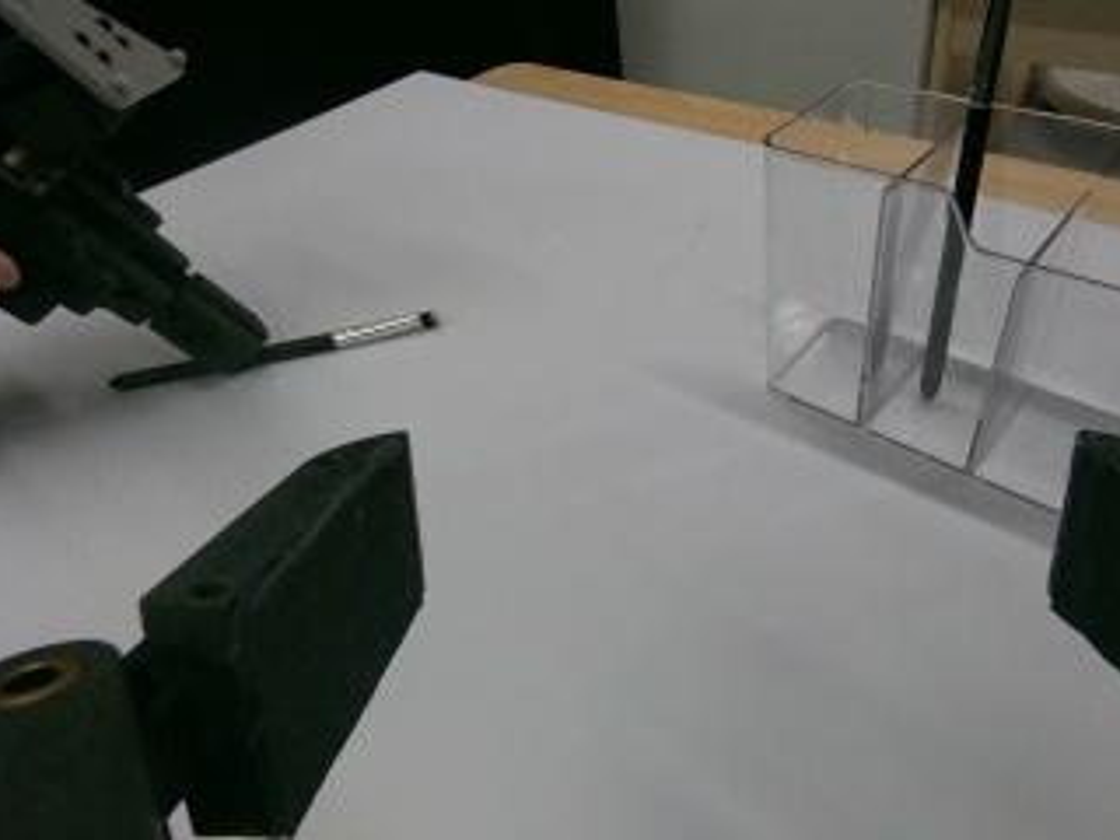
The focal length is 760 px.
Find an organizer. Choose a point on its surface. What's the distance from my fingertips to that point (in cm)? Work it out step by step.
Where the fingertips would meet: pixel (726, 464), depth ~ 11.2 cm
Organizer: pixel (1114, 208), depth ~ 23.2 cm
Forward = object depth - fingertip depth = 23.2 - 11.2 = 12.0 cm
Right of the fingertips ~ 12.9 cm
Down from the fingertips ~ -7.1 cm
Distance = sqrt(forward**2 + right**2 + down**2) = sqrt(12.0**2 + 12.9**2 + (-7.1)**2) = 19.0 cm
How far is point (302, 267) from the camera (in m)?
0.406
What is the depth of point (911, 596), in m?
0.228
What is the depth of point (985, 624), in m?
0.218
